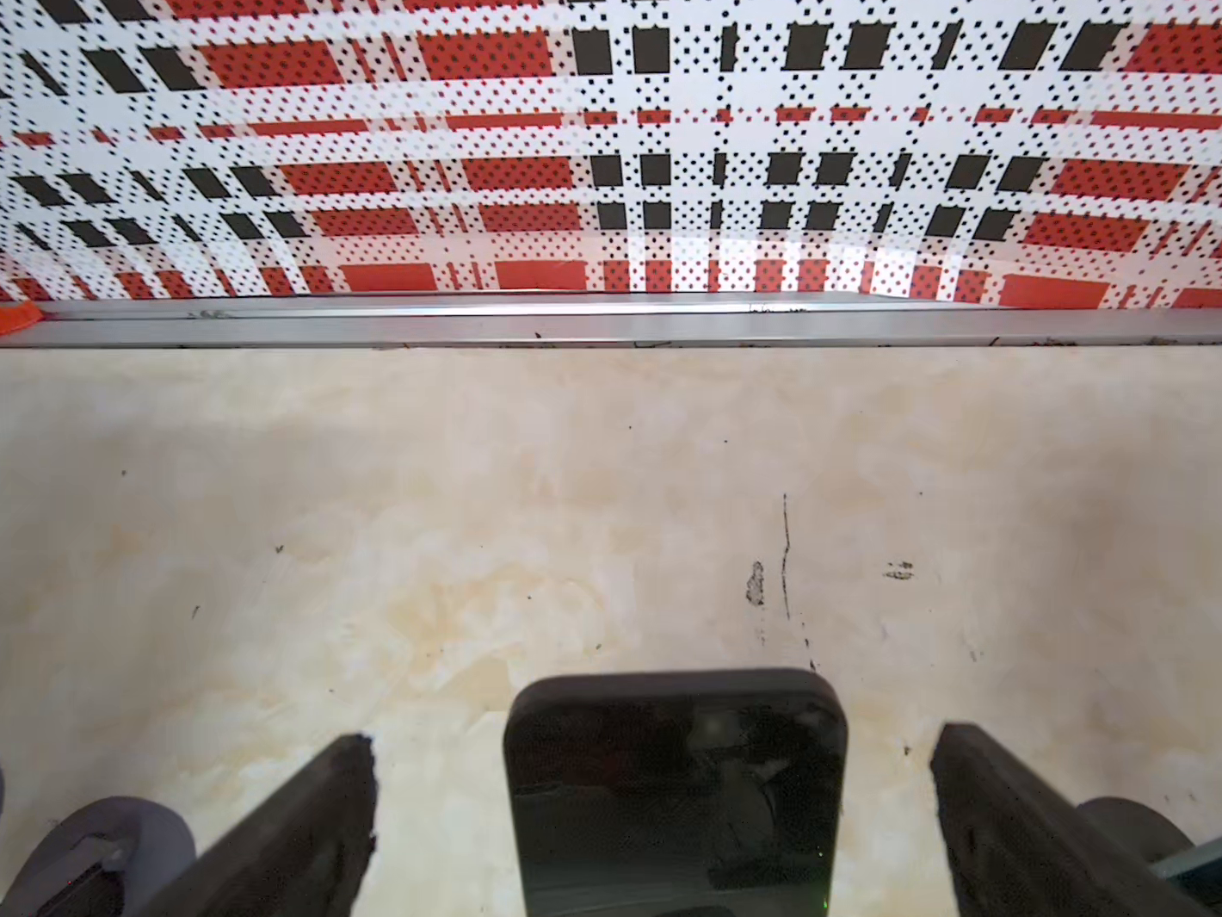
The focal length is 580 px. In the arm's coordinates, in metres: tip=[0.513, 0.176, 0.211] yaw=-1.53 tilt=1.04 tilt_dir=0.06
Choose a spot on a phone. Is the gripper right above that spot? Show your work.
Phone: pixel (675, 777)
Going straight down, the gripper lands at: (655, 791)
Gap right in the picture ≈ 0.004 m
Gap up in the picture ≈ 0.002 m
Picture right, in the arm's axes = (cos(yaw), sin(yaw)) = (cos(-1.53), sin(-1.53)) = (0.041, -0.999)
Picture up, in the arm's axes = (-sin(yaw), cos(yaw)) = (0.999, 0.041)
Move = gap right × picture right + gap up × picture up = 0.004 × (0.041, -0.999) + 0.002 × (0.999, 0.041) = (0.002, -0.004) m
New position = tip + move = (0.513, 0.176) + (0.002, -0.004) = (0.515, 0.172) m
Distance to move = √(0.002² + (-0.004)²) = 0.004 m
Lined up (within 0.02 m)? 0.004 < 0.02, so yes
